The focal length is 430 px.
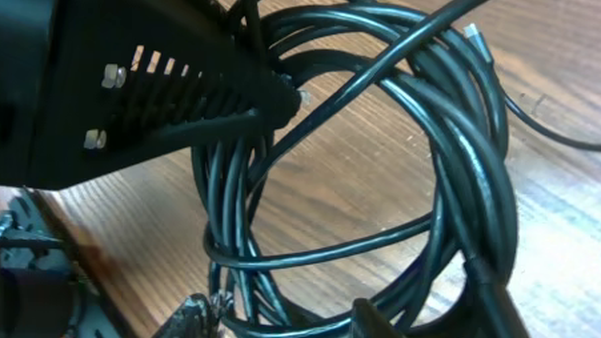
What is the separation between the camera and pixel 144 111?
0.117m

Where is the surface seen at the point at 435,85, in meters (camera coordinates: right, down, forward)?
(0.038, -0.023, 0.122)

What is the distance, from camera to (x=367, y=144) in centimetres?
34.6

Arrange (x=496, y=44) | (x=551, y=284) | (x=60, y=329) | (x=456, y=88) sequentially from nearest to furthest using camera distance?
(x=456, y=88) → (x=551, y=284) → (x=496, y=44) → (x=60, y=329)

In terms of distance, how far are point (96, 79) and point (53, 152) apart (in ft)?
0.078

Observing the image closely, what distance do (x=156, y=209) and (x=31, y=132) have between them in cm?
32.2

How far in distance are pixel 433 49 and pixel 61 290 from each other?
359 mm

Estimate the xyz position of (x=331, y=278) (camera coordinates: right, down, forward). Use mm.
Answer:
(23, 82, 327)

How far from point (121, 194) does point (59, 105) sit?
0.355 m

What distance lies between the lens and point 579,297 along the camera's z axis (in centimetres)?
26.8

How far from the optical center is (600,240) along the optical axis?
0.892 ft

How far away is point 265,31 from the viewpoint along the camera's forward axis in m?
0.130

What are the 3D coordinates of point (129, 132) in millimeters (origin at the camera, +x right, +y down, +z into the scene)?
(-48, -10, 119)

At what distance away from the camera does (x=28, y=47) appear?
79 mm

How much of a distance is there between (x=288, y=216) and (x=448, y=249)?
237mm

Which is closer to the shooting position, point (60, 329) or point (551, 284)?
point (551, 284)

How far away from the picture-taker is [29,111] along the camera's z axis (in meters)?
0.092

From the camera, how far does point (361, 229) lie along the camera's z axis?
0.329 metres

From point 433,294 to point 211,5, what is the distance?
0.249 m

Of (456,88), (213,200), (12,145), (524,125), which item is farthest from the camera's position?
(524,125)

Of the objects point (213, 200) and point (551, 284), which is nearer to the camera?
point (213, 200)

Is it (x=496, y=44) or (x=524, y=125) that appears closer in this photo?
(x=524, y=125)

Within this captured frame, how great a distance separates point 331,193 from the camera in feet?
1.134
